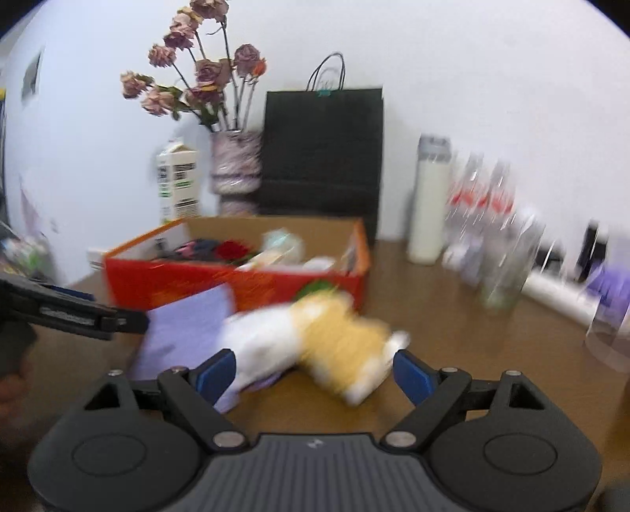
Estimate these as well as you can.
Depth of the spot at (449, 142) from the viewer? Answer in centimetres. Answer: Roughly 43.0 cm.
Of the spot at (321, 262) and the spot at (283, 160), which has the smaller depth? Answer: The spot at (321, 262).
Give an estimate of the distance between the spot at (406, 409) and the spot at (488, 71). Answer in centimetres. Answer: Roughly 68.9 cm.
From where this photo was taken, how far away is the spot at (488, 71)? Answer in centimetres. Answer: Roughly 43.9 cm.
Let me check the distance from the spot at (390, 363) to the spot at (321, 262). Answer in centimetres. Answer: Roughly 26.7 cm.
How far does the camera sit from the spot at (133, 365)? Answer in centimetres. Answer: Roughly 22.8 cm.
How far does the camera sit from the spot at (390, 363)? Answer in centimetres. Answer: Roughly 21.4 cm.
